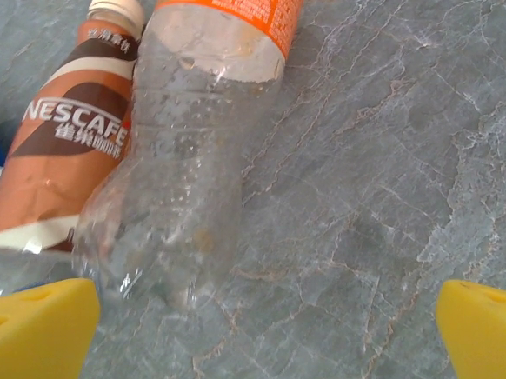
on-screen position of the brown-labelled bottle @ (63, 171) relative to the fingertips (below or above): above
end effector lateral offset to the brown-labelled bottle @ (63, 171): 9.5 cm left
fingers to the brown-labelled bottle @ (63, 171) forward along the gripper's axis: 7.3 cm
